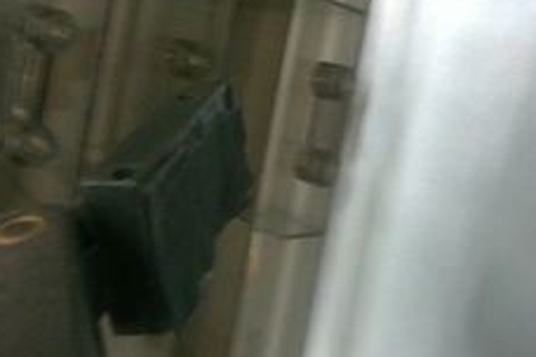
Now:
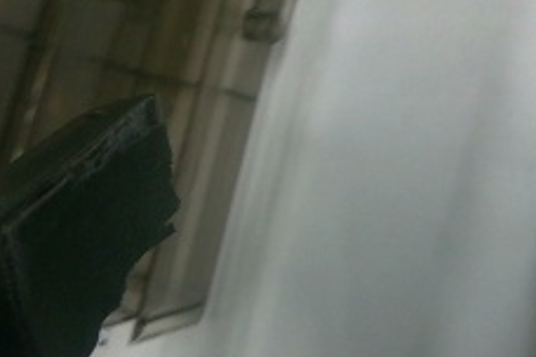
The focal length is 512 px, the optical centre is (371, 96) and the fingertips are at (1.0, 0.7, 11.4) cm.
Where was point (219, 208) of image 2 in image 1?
[296, 349]
